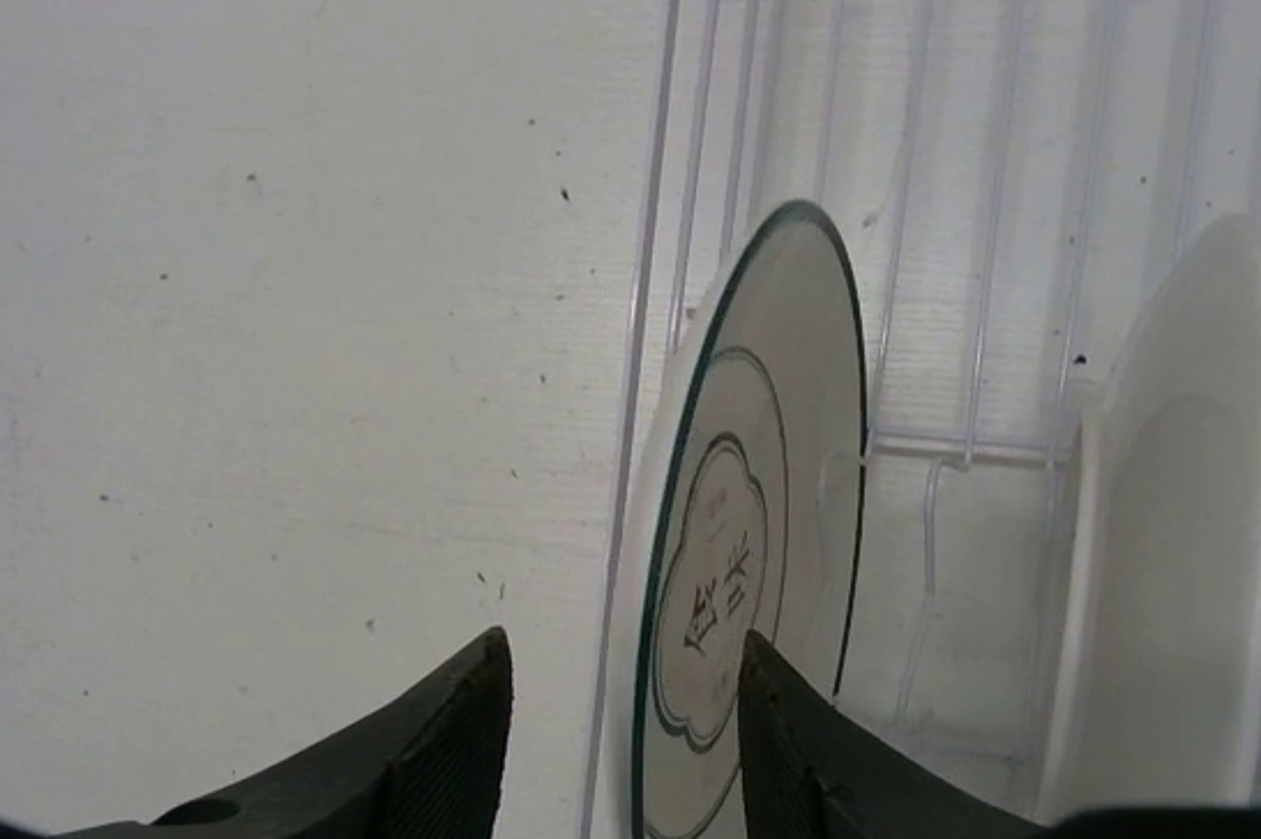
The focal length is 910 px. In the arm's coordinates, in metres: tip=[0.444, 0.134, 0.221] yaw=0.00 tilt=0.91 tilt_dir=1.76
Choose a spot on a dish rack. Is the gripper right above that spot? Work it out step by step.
Dish rack: pixel (1015, 148)
Going straight down, the gripper lands at: (763, 597)
Error right in the image ~ 0.091 m
Error up in the image ~ 0.167 m
Image right, in the arm's axes = (cos(yaw), sin(yaw)) = (cos(0.00), sin(0.00)) = (1.000, 0.000)
Image up, in the arm's axes = (-sin(yaw), cos(yaw)) = (0.000, 1.000)
Move = error right * image right + error up * image up = 0.091 * (1.000, 0.000) + 0.167 * (0.000, 1.000) = (0.091, 0.167) m
Goal = tip + move = (0.444, 0.134) + (0.091, 0.167) = (0.535, 0.301) m
Length of the move = sqrt(0.091**2 + 0.167**2) = 0.190 m
Lined up (within 0.02 m)? 0.190 >= 0.02, so no
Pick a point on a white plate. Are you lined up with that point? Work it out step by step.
White plate: pixel (1174, 568)
Going straight down, the gripper lands at: (763, 597)
Error right in the image ~ 0.091 m
Error up in the image ~ 0.016 m
Image right, in the arm's axes = (cos(yaw), sin(yaw)) = (cos(0.00), sin(0.00)) = (1.000, 0.000)
Image up, in the arm's axes = (-sin(yaw), cos(yaw)) = (0.000, 1.000)
Move = error right * image right + error up * image up = 0.091 * (1.000, 0.000) + 0.016 * (0.000, 1.000) = (0.091, 0.016) m
Goal = tip + move = (0.444, 0.134) + (0.091, 0.016) = (0.535, 0.150) m
Length of the move = sqrt(0.091**2 + 0.016**2) = 0.092 m
Lined up (within 0.02 m)? 0.092 >= 0.02, so no
